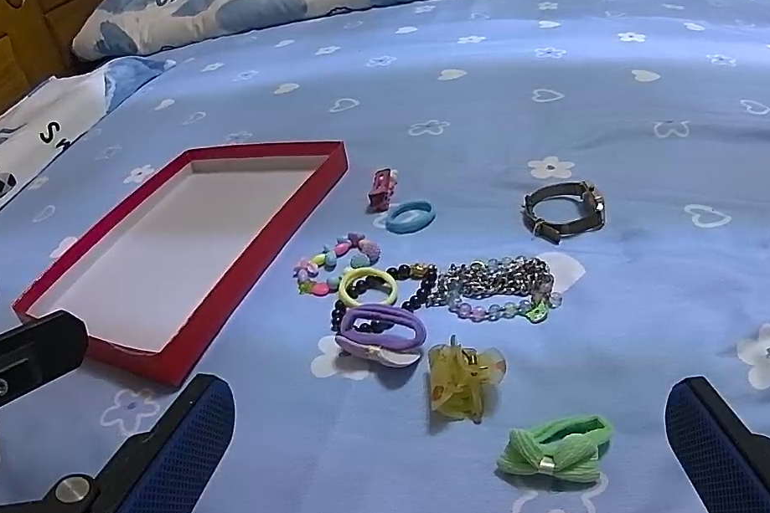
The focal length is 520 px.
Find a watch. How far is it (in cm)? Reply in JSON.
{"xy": [564, 207], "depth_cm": 38.5}
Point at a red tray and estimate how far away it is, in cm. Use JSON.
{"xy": [269, 232], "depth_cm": 36.5}
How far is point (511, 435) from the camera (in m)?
0.215
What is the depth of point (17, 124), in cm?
71.8
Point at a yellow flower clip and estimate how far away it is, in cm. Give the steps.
Pixel: (462, 379)
Edge pixels: (449, 419), (471, 348)
Size in the image = √((471 − 449)² + (419 − 348)²) = 74 px
Real size ≈ 3.8 cm
Depth = focal length × real size ÷ size in the image = 520 × 3.8 ÷ 74 = 26.7 cm
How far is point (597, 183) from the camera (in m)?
0.408
